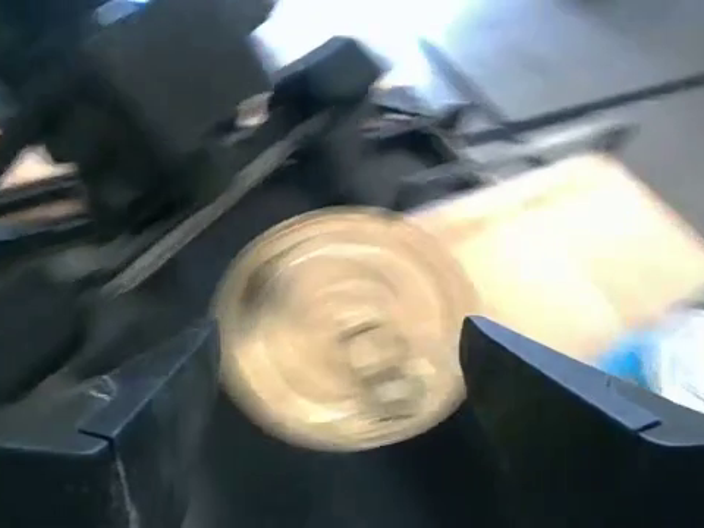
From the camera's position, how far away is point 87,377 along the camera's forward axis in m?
0.140

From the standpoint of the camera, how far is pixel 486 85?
7.197 feet

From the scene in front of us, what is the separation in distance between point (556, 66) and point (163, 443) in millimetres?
2699

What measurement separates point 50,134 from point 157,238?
4.9 cm

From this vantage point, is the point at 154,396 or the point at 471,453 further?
the point at 471,453

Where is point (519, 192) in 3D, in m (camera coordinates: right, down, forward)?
(0.121, -0.052, 0.358)

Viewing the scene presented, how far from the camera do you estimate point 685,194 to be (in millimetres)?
1970

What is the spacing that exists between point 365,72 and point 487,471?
0.329 metres

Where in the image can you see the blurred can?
[346, 326]

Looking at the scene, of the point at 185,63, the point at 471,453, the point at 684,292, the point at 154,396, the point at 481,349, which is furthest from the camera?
the point at 471,453

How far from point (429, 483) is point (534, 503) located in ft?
1.056

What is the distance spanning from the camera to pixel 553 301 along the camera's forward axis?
309mm

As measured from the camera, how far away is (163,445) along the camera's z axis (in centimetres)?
7.0

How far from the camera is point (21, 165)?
46.3 cm

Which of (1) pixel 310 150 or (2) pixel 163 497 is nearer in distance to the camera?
(2) pixel 163 497

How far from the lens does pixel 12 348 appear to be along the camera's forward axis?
0.425 feet

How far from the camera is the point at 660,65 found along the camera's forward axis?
2.542 metres

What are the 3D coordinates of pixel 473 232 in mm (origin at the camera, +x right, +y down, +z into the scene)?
(80, -21, 328)
